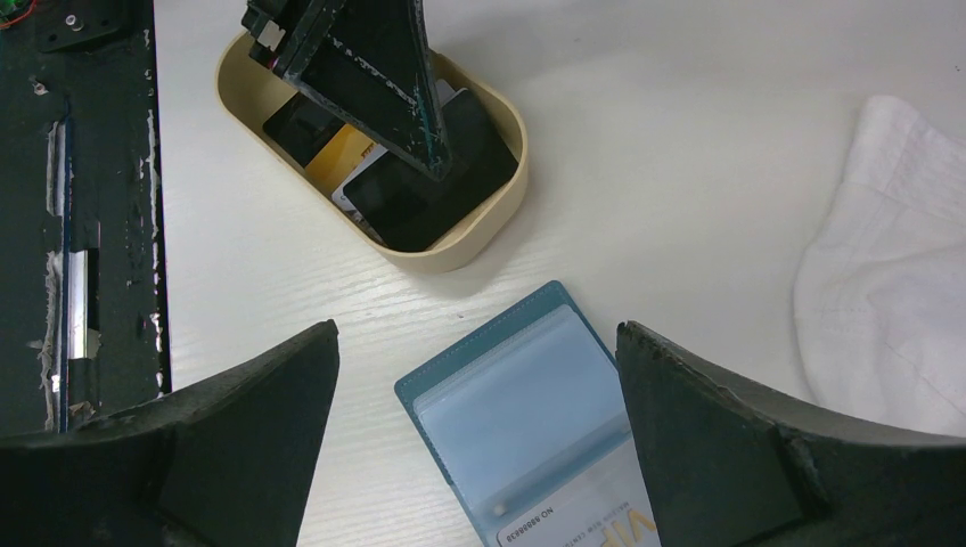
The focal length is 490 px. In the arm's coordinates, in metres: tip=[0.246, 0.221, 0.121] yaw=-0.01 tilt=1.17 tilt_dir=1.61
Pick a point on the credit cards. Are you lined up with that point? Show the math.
Credit cards: at (399, 205)
Going straight down, the gripper lands at: (499, 364)
Gap right in the image ≈ -0.055 m
Gap up in the image ≈ 0.087 m
Image right, in the arm's axes = (cos(yaw), sin(yaw)) = (cos(-0.01), sin(-0.01)) = (1.000, -0.010)
Image up, in the arm's axes = (-sin(yaw), cos(yaw)) = (0.010, 1.000)
Move = gap right × image right + gap up × image up = -0.055 × (1.000, -0.010) + 0.087 × (0.010, 1.000) = (-0.054, 0.088) m
Target = tip + move = (0.246, 0.221) + (-0.054, 0.088) = (0.192, 0.309) m
Distance to move = √((-0.054)² + 0.088²) = 0.103 m
Lined up (within 0.02 m)? 0.103 ≥ 0.02, so no
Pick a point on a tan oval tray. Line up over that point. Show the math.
Tan oval tray: at (499, 210)
Going straight down, the gripper lands at: (499, 364)
Gap right in the image ≈ 0.002 m
Gap up in the image ≈ 0.075 m
Image right, in the arm's axes = (cos(yaw), sin(yaw)) = (cos(-0.01), sin(-0.01)) = (1.000, -0.010)
Image up, in the arm's axes = (-sin(yaw), cos(yaw)) = (0.010, 1.000)
Move = gap right × image right + gap up × image up = 0.002 × (1.000, -0.010) + 0.075 × (0.010, 1.000) = (0.003, 0.075) m
Target = tip + move = (0.246, 0.221) + (0.003, 0.075) = (0.249, 0.296) m
Distance to move = √(0.003² + 0.075²) = 0.075 m
Lined up already (within 0.02 m)? 0.075 ≥ 0.02, so no
